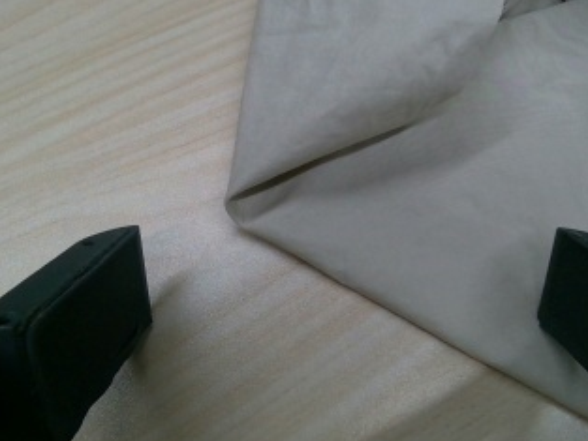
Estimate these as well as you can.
What's the z-distance of the cloth located at (491,184) from the camera in inches? Leave out the unit. -> 4.2
The surface at (89,143) or the surface at (513,342): which one is nearer the camera? -> surface at (513,342)
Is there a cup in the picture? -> No, there isn't one.
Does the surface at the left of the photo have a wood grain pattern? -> Yes, it has a light wood grain pattern.
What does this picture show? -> A folded, greyish-beige piece of fabric lies on a light wood-grain surface, with two black gripper fingers at the left and right edges of the view.
I wonder if the surface at (237,59) is further away from the camera than the surface at (472,59). Answer yes or no. -> yes
